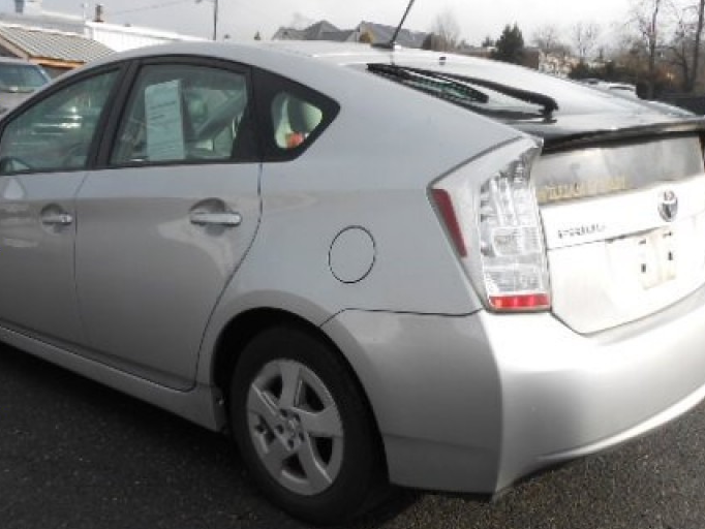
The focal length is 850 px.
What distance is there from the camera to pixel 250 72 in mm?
3009

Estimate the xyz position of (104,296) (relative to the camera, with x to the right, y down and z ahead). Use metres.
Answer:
(-0.97, 0.12, 3.28)

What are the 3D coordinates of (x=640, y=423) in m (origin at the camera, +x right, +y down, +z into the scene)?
(0.85, 0.47, 2.55)

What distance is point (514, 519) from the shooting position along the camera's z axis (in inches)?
114

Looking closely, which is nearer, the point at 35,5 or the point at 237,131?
the point at 237,131

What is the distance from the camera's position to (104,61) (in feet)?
11.8

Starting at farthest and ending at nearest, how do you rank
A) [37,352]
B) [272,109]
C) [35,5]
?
1. [35,5]
2. [37,352]
3. [272,109]

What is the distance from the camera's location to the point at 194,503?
293 centimetres

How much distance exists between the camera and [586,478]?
316 cm

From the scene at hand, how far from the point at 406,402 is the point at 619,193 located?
94cm

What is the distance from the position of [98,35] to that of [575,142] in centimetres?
4778

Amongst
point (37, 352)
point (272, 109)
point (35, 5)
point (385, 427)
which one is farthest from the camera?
point (35, 5)

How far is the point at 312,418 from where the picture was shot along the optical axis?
2635 millimetres

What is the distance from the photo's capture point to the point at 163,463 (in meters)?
3.23

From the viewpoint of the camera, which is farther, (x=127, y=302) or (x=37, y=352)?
(x=37, y=352)

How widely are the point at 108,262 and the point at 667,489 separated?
87.9 inches

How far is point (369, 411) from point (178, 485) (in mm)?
950

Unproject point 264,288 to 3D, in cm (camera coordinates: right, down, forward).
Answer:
(-28, 8, 265)

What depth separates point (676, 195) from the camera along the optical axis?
2913 mm

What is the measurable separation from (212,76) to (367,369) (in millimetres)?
1340

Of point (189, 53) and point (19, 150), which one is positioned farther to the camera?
point (19, 150)

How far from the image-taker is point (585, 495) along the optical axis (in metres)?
3.04

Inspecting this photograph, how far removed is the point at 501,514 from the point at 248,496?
0.88 m
